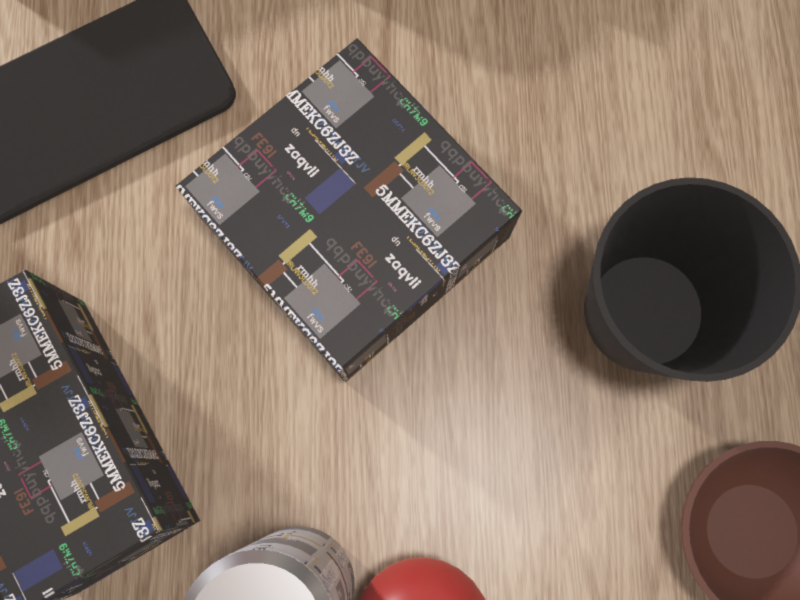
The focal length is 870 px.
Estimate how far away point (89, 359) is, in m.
0.387
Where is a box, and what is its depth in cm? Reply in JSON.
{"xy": [351, 207], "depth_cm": 39.7}
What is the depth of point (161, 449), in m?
0.421
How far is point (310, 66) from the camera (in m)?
0.464
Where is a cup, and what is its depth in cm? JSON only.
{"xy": [692, 282], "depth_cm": 43.7}
